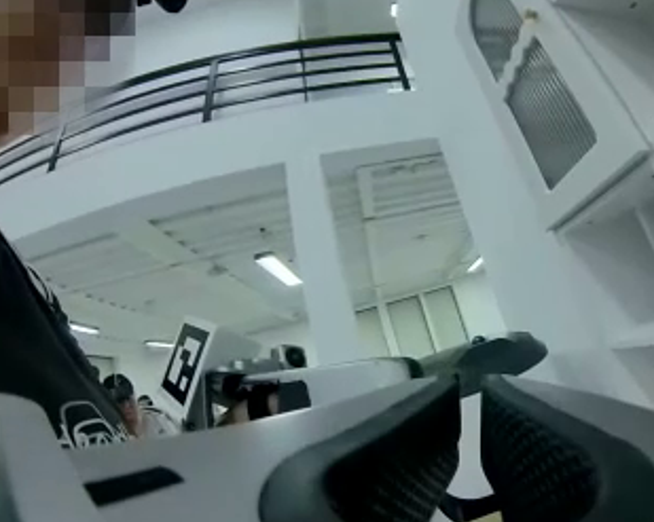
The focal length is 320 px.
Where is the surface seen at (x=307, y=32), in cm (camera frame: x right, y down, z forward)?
(-45.4, -281.3, 363.9)

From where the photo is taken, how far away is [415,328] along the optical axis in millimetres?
5345

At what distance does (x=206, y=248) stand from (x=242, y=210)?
2.745ft

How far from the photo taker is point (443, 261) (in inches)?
198.18

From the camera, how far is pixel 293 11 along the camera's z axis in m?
3.221

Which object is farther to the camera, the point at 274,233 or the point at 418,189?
the point at 274,233

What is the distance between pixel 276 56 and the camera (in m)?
2.723

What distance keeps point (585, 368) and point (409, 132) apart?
1.765 m

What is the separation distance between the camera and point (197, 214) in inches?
123.33

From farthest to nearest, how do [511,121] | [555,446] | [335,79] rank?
[335,79], [511,121], [555,446]

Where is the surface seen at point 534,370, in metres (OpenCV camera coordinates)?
(0.607, 0.373, 0.838)

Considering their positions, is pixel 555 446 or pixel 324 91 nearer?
pixel 555 446

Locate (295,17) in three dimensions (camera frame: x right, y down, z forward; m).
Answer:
(-0.573, -2.652, 3.188)

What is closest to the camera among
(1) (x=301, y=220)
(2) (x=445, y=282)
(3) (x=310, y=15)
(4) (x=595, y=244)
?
(4) (x=595, y=244)

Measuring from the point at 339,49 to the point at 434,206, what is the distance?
1.895 meters

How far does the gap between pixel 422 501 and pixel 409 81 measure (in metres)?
2.845

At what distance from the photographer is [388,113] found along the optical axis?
6.780 ft

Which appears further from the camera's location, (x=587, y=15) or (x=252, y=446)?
(x=587, y=15)

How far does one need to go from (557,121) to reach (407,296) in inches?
205.13

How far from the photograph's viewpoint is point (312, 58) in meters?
2.630

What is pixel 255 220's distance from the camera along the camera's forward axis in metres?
3.370

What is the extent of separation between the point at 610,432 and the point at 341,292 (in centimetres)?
179.8

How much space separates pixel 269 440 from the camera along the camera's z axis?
0.258ft
